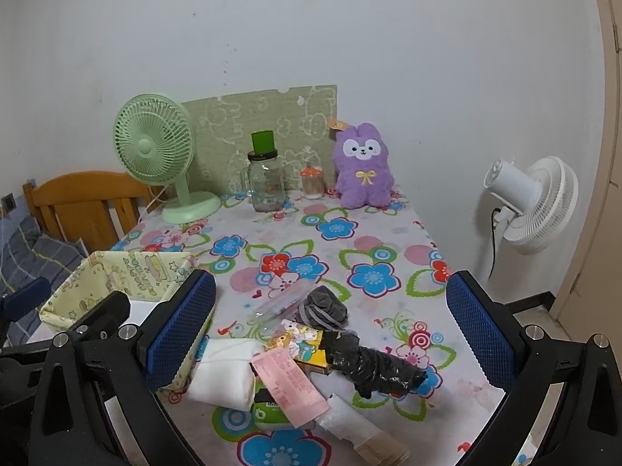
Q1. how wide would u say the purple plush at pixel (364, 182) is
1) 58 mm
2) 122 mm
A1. 2

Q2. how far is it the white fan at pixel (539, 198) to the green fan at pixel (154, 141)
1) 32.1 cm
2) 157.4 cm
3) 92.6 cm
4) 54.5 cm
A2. 3

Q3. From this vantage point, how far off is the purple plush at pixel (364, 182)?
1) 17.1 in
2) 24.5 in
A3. 2

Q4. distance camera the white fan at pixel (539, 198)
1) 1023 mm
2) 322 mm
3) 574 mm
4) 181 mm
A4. 3

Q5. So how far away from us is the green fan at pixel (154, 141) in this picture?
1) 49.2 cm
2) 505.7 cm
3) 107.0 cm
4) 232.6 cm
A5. 1

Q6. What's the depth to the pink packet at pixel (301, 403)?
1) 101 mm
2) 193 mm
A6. 2

